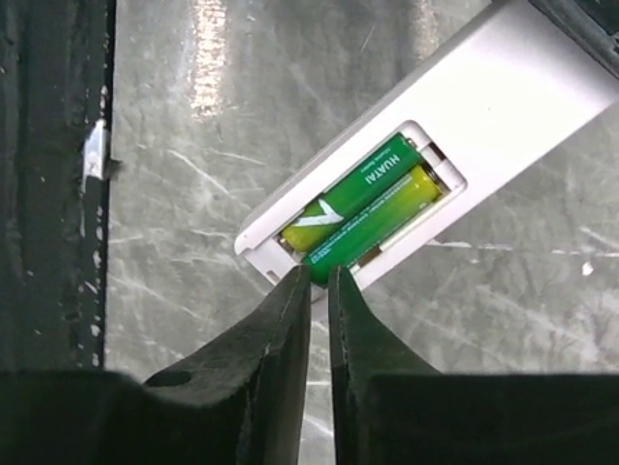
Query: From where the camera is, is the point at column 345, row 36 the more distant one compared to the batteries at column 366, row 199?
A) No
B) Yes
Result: B) Yes
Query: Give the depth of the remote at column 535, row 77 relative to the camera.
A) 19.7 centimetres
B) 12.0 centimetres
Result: B) 12.0 centimetres
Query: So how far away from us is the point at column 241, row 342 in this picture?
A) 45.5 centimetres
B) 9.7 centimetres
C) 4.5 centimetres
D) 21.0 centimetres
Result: B) 9.7 centimetres
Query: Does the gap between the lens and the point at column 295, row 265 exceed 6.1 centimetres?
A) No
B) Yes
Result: B) Yes
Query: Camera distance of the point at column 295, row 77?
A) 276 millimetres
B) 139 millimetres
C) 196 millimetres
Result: A) 276 millimetres
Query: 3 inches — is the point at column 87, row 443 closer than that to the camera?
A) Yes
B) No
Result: A) Yes
